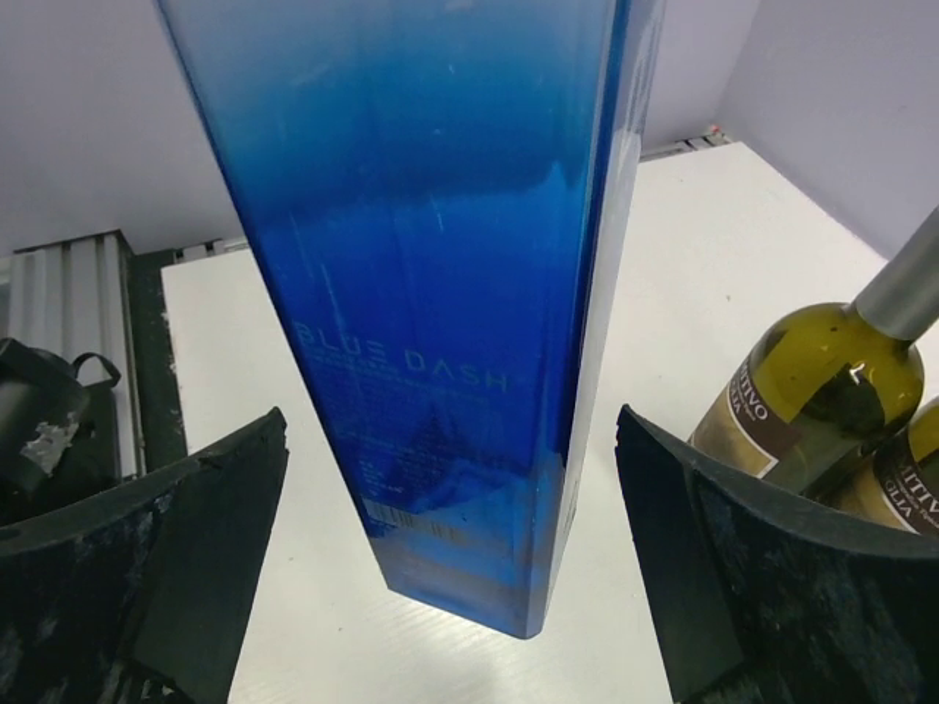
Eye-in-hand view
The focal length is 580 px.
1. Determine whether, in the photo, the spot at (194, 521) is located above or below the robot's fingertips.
Below
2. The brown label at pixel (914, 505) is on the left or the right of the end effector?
Right
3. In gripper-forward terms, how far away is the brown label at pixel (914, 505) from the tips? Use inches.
About 1.4 in
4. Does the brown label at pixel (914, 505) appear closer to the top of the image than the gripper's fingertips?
No
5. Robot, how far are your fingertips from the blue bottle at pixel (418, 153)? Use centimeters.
About 8.3 cm
